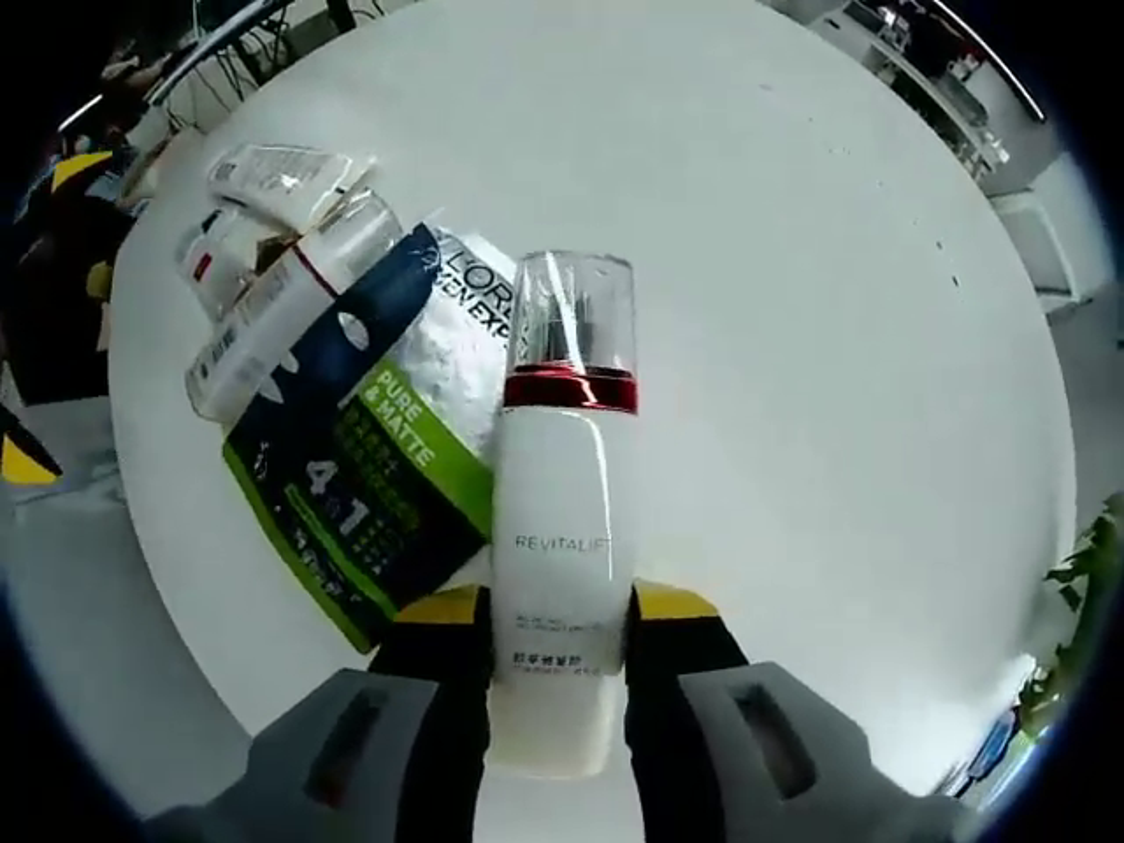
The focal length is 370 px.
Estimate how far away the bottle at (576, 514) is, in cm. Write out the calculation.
True size: about 3.7 cm
Endpoints: (494, 513), (635, 515)
Size in the image = sqrt((635 - 494)^2 + (515 - 513)^2) = 141 px
Distance = focal length * true size / size in the image = 370 * 3.7 / 141 = 9.7 cm
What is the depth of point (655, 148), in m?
0.15
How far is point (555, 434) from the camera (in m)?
0.09
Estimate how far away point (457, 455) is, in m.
0.12
